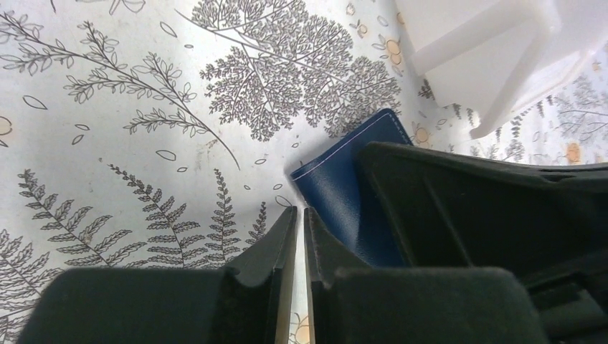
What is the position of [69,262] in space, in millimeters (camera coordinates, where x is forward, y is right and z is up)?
(120, -93, -34)

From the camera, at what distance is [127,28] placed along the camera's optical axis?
0.136 meters

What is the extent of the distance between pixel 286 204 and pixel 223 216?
0.032 m

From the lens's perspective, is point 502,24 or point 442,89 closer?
point 502,24

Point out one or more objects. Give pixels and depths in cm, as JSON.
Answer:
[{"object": "wallet", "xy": [343, 188], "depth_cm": 15.6}]

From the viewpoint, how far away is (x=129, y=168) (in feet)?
0.431

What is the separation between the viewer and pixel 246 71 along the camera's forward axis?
0.156 m

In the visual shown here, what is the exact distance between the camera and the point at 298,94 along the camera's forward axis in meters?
0.167

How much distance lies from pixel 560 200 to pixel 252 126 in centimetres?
12.6

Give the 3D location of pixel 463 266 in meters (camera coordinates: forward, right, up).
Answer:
(0.117, 0.061, -0.035)

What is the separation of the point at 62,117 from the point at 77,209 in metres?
0.038

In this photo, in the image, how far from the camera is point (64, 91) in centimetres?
12.4

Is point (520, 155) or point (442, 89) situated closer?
point (442, 89)

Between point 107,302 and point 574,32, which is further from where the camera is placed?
point 574,32

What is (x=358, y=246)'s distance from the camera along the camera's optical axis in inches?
6.21

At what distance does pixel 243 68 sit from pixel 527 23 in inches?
5.27

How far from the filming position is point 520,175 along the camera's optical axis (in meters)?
0.102

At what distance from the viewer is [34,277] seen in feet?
0.378
